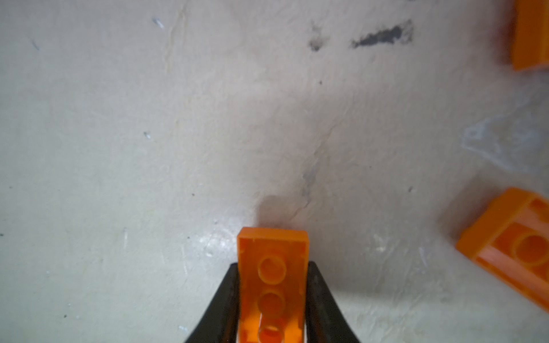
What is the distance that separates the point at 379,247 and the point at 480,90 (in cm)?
7.6

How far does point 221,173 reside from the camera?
0.102 meters

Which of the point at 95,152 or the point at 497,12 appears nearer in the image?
the point at 497,12

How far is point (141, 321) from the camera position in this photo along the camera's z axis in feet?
0.418

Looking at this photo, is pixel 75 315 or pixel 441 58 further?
pixel 75 315

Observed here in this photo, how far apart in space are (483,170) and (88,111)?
0.198 m

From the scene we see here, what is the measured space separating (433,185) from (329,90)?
0.062 metres

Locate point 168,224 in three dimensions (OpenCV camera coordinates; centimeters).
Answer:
(-6.0, 3.0, 11.2)

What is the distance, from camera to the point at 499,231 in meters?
0.072

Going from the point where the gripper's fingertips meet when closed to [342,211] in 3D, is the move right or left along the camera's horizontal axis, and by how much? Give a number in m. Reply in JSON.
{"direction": "right", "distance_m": 0.036}

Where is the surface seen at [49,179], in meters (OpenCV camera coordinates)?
(-0.139, 0.006, 0.121)

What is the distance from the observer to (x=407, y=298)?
0.319 ft

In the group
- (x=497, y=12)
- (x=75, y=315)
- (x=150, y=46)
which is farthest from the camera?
(x=75, y=315)

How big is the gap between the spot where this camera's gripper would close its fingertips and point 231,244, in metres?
0.028

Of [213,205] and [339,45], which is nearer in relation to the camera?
[339,45]

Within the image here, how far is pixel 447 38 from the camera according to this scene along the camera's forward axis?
78 mm

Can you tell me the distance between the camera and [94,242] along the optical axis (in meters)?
0.123

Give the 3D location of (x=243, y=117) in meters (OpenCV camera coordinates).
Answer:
(-0.014, -0.024, 0.095)

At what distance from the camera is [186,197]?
107 mm

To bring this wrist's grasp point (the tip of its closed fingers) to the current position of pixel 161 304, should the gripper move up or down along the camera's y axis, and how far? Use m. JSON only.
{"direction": "down", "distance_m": 0.030}

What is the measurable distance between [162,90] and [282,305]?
0.112m

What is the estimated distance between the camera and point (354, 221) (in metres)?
0.095

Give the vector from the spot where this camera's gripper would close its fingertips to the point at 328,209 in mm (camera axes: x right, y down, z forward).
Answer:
(30, -31, 2)

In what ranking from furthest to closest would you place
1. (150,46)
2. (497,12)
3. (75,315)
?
1. (75,315)
2. (150,46)
3. (497,12)

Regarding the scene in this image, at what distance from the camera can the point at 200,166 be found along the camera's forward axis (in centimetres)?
10.3

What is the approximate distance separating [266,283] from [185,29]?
11.5 cm

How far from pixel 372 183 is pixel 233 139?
0.071 m
